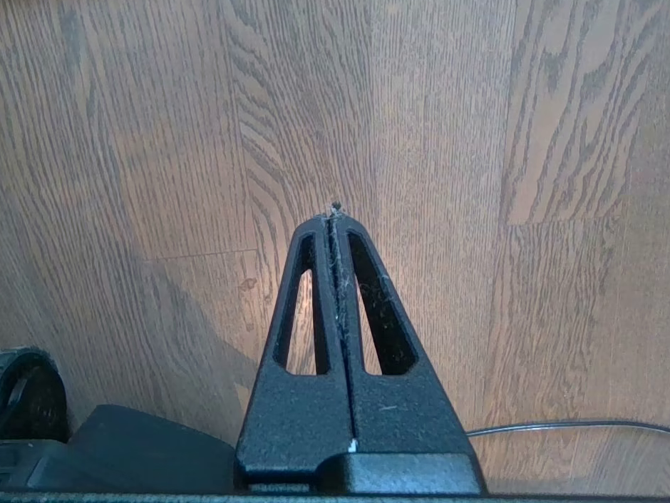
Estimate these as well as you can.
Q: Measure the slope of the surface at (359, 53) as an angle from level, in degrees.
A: about 0°
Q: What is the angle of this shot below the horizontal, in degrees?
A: about 66°
